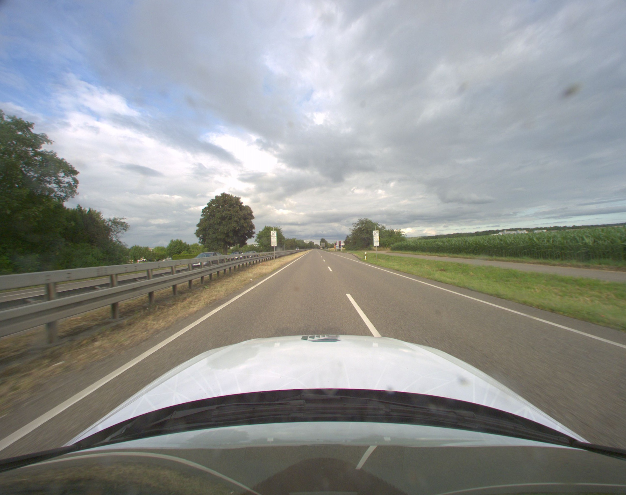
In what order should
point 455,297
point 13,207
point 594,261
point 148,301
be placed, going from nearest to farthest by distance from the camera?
point 148,301 → point 455,297 → point 594,261 → point 13,207

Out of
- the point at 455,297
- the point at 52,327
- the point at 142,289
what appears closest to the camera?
the point at 52,327

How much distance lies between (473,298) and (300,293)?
5223 millimetres

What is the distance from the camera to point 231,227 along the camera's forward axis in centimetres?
4573

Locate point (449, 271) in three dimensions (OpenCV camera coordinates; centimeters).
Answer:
(827, 156, 1472)

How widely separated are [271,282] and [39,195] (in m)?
17.5

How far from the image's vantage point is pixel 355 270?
621 inches

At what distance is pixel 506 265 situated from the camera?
48.9ft

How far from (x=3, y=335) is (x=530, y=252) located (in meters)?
23.6

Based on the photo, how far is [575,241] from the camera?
533 inches

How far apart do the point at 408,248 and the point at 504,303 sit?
3256 centimetres

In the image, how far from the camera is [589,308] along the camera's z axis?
17.3ft

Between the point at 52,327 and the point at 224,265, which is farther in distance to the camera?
the point at 224,265

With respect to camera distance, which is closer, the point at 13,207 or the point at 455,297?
the point at 455,297

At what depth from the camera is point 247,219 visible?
4994 cm

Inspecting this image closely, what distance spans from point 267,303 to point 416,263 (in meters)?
17.2

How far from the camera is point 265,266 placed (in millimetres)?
20532

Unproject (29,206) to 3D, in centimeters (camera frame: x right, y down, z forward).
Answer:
(-1747, -240, 1420)

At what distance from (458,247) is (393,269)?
12261 millimetres

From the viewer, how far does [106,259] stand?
67.3 ft

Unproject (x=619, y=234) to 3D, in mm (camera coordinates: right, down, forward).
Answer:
(15681, -606, 12171)

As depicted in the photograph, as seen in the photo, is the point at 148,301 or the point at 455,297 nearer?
the point at 148,301

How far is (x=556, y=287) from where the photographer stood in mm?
8660
